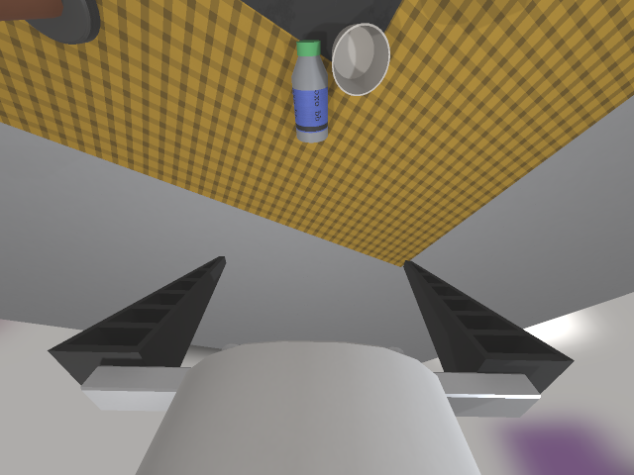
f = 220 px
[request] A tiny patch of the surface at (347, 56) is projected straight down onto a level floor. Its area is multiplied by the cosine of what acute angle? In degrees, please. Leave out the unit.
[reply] 0
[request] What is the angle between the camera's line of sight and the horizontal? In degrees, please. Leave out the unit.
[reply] 44
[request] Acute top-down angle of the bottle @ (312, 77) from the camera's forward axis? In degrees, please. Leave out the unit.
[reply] 1
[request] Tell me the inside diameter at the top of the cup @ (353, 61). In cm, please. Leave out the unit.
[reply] 6.4
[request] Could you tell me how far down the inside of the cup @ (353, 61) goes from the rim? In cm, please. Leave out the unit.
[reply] 6.5
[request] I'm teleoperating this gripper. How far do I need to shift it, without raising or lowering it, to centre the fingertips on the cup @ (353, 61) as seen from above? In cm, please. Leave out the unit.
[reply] 7.0
